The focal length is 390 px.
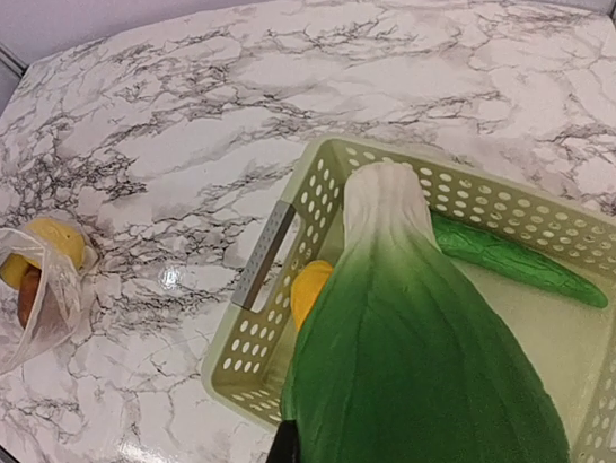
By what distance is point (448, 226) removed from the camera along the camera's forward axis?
29.3 cm

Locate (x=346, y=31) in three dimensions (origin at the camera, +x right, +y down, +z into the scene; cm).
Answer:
(4.9, -24.8, 43.8)

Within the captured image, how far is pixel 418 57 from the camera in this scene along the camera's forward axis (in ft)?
1.300

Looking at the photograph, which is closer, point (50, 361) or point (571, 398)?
point (571, 398)

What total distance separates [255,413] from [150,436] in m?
0.169

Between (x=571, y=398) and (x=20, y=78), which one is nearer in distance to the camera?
(x=571, y=398)

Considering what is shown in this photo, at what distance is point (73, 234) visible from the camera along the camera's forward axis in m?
0.388

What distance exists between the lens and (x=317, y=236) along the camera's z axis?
0.325m

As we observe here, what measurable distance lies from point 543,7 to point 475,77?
178 mm

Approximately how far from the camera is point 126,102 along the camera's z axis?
501 mm

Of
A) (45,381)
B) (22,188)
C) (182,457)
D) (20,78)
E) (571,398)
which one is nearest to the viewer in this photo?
(571,398)

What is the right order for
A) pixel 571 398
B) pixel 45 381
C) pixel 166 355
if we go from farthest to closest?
1. pixel 45 381
2. pixel 166 355
3. pixel 571 398

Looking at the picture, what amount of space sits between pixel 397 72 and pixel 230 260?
0.266 m

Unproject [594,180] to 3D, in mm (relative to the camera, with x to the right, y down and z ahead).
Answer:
(271, -49, 298)

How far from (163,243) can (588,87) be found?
495mm

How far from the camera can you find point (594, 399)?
0.232m

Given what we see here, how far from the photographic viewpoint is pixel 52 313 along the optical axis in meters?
0.297

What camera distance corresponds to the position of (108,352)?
0.363m

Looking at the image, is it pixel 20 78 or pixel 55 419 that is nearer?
pixel 55 419

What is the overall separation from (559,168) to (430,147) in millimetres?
128

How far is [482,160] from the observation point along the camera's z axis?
33.5 centimetres

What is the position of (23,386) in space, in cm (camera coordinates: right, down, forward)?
(-36.5, 19.8, 37.8)

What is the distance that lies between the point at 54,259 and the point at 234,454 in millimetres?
240
